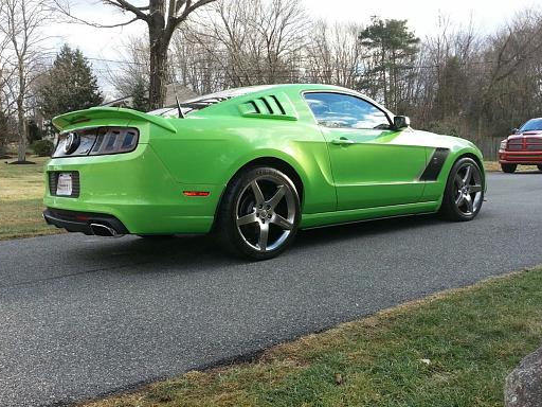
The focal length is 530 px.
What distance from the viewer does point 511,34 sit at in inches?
1462

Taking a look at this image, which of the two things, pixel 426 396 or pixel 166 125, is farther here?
pixel 166 125

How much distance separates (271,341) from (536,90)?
40702 millimetres

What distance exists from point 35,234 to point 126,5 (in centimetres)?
731

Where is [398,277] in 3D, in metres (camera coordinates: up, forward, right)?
(-0.54, 3.90, 0.94)

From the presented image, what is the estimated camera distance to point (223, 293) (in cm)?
356

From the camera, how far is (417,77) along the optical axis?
123ft

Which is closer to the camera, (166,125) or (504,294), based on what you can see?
(504,294)

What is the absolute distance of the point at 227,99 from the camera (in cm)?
464

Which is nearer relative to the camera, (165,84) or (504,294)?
(504,294)

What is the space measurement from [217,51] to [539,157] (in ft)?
36.7

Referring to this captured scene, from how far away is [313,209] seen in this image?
4819mm

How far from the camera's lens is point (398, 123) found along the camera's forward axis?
5628 millimetres

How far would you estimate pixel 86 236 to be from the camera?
5.85 metres

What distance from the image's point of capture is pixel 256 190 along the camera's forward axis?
4.36 metres

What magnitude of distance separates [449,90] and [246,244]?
3669 centimetres

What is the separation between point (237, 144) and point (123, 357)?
6.95ft

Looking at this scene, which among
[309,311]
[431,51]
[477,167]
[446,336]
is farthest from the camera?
[431,51]

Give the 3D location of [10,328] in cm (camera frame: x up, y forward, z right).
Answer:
(-69, 297, -144)

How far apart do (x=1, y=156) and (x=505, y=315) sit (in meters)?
50.0

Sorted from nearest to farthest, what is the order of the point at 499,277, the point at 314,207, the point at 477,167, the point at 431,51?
the point at 499,277, the point at 314,207, the point at 477,167, the point at 431,51

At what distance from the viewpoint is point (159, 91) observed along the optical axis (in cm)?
1220

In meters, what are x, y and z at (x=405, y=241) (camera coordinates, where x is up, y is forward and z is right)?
(-0.37, 5.20, 1.33)
